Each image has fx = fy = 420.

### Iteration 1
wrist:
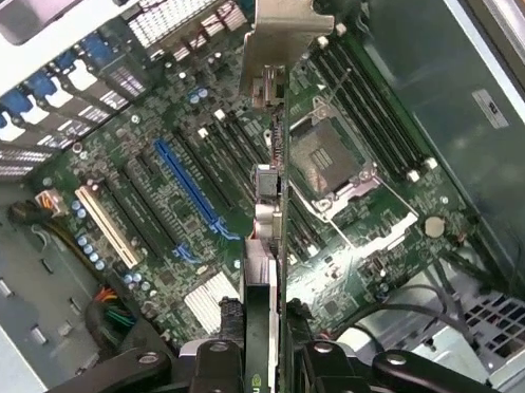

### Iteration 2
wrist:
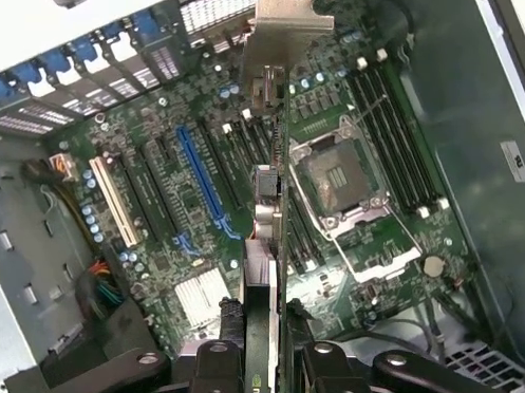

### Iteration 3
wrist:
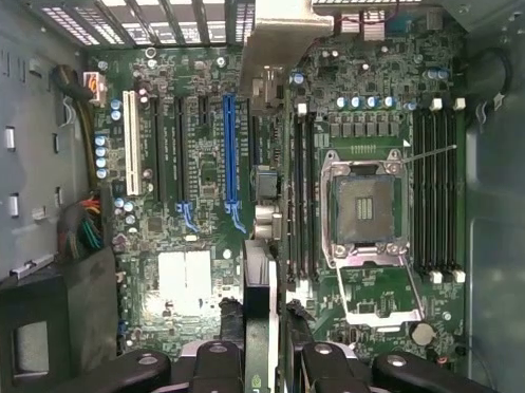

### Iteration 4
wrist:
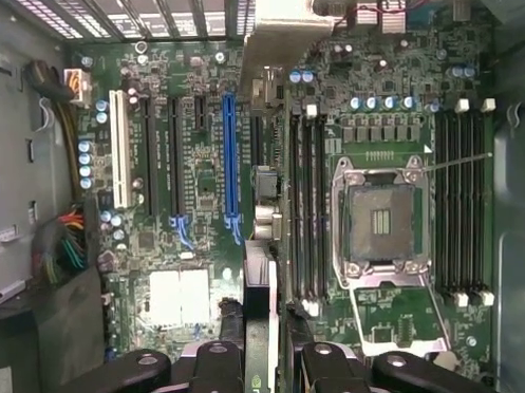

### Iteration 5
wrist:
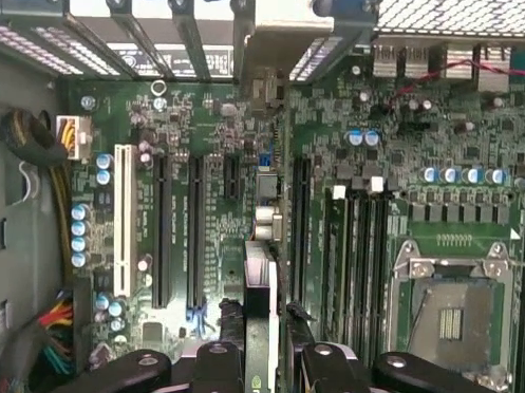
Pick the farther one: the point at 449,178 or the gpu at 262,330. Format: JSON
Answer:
{"answer": "point at 449,178"}
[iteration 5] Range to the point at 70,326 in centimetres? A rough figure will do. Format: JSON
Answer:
{"answer_cm": 22}
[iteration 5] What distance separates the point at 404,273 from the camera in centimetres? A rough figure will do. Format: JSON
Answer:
{"answer_cm": 26}
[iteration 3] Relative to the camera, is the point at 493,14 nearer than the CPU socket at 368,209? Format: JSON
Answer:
{"answer": true}
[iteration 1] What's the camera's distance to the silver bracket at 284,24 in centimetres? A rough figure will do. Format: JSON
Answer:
{"answer_cm": 12}
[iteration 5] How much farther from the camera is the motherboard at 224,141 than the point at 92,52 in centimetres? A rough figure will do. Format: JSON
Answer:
{"answer_cm": 7}
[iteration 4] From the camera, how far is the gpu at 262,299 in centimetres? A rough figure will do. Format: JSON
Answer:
{"answer_cm": 14}
